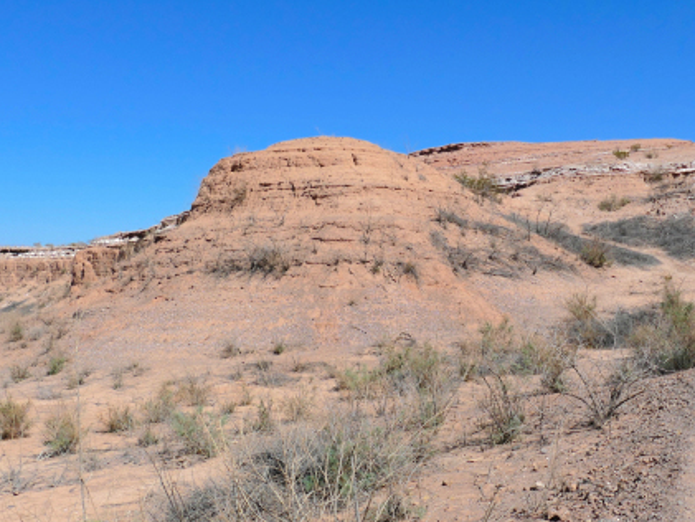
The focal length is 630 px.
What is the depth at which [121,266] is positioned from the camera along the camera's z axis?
1744cm

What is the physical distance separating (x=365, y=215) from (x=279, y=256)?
238 cm

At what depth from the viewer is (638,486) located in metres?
4.20

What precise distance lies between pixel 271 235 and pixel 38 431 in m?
8.11

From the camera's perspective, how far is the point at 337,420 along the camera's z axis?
451 cm

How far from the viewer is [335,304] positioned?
13.4 m

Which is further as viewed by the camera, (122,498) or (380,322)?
(380,322)

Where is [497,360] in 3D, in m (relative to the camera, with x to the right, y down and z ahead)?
(2.23, 1.49, 9.15)

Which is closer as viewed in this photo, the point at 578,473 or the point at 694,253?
the point at 578,473

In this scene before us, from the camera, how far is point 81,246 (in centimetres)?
3385

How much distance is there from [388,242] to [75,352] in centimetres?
709

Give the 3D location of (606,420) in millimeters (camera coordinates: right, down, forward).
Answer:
(2542, 1562, 5938)

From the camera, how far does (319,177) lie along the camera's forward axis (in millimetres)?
16804

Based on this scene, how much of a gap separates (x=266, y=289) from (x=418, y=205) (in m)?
4.87

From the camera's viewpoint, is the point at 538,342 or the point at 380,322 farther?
the point at 380,322

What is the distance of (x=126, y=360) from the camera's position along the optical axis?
12.3 meters

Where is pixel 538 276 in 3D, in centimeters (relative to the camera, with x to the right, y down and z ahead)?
(499, 43, 1617)

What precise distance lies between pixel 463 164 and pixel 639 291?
3223cm

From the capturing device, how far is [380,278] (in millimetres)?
14051

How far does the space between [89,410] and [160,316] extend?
199 inches

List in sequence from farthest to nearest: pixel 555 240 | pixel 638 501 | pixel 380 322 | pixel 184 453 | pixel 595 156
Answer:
pixel 595 156
pixel 555 240
pixel 380 322
pixel 184 453
pixel 638 501

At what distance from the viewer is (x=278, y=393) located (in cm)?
915

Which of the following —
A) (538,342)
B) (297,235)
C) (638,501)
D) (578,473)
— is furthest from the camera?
(297,235)
